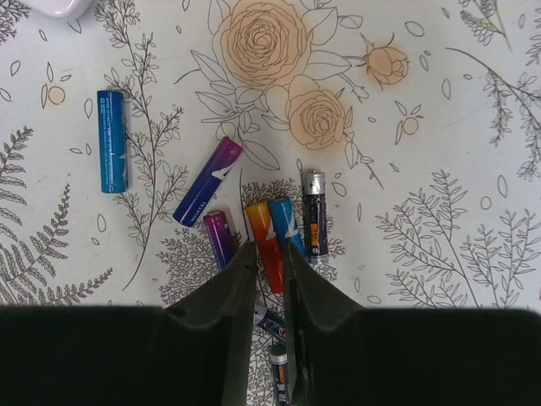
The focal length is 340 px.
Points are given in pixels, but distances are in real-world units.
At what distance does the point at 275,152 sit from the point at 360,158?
40 mm

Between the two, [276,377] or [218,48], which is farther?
[276,377]

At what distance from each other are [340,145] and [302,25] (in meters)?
0.055

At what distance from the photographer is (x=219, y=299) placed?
0.274 ft

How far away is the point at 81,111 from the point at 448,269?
0.619ft

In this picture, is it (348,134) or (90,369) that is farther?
(348,134)

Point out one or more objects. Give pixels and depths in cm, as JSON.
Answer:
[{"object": "small cylindrical batteries", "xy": [209, 180], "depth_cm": 14.7}, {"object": "orange-red battery", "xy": [264, 225], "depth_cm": 15.2}]

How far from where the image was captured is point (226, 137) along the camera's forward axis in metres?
0.145

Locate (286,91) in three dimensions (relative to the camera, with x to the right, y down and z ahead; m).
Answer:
(0.007, -0.049, 0.151)

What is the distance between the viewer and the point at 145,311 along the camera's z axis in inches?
1.35

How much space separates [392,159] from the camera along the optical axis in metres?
0.159

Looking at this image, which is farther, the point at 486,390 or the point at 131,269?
the point at 131,269

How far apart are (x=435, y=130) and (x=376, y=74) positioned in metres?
0.038

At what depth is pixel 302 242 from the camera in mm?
159

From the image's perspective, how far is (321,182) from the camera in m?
0.151

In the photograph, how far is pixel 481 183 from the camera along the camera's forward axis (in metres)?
0.164

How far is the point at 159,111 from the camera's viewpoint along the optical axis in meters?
0.150

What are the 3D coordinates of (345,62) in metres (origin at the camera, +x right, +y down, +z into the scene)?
(0.033, -0.063, 0.151)
